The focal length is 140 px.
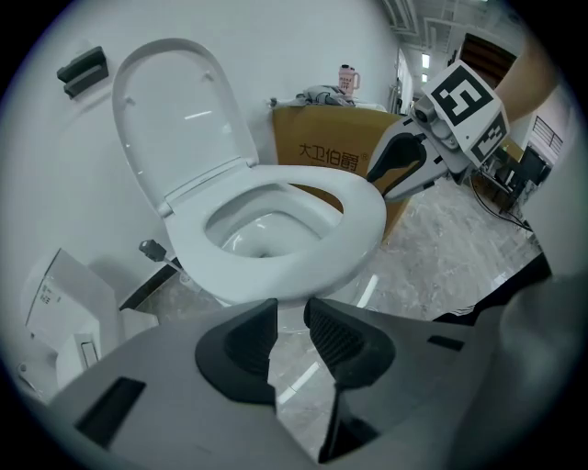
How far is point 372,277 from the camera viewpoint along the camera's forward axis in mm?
629

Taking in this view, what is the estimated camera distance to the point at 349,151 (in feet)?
1.73

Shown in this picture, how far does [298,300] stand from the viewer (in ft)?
0.34

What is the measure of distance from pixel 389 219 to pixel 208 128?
834 millimetres

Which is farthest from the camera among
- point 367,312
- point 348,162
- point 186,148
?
point 348,162

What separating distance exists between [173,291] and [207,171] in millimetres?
704

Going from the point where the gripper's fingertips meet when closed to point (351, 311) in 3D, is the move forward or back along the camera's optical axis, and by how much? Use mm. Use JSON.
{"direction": "back", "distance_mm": 39}

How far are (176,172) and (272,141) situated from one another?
641mm

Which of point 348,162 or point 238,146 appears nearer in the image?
point 238,146

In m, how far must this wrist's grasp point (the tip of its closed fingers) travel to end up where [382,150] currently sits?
0.22

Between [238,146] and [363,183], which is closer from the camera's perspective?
[363,183]

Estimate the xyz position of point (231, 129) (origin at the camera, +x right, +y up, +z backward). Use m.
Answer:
(-0.218, 0.367, -0.396)

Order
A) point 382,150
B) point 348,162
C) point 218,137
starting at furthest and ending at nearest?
point 348,162
point 218,137
point 382,150

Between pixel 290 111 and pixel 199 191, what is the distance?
0.60m

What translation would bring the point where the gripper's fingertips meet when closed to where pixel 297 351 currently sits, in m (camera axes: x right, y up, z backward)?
(0.009, -0.413, -0.342)

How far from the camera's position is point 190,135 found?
0.32 metres

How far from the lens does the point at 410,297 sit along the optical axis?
537mm

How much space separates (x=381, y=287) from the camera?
1.941 ft

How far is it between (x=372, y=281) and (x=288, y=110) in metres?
0.98

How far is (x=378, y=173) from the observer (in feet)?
0.60

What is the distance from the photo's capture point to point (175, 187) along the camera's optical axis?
1.134 feet

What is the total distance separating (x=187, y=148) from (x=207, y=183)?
131 mm

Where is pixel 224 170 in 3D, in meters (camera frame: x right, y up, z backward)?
(-0.232, 0.217, -0.419)

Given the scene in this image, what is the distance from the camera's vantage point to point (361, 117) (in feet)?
1.32

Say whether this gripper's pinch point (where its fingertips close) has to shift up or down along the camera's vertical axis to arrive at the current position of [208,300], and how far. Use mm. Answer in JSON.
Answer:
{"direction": "down", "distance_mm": 283}

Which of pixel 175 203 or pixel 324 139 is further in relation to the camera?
pixel 324 139

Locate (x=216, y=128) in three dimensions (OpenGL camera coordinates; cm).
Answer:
(-25.7, 35.3, -36.3)
